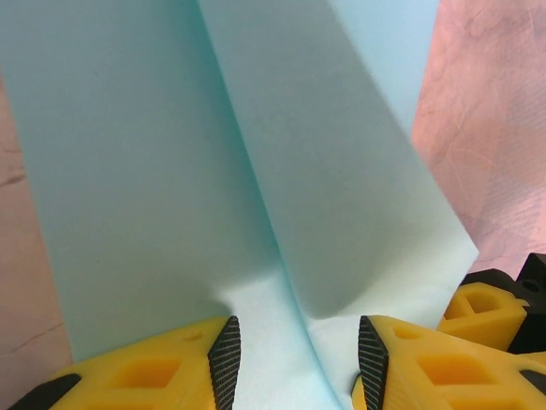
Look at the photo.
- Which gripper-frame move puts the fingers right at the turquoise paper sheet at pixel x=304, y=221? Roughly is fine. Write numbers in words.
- Right zero inches; up one inch; forward zero inches.
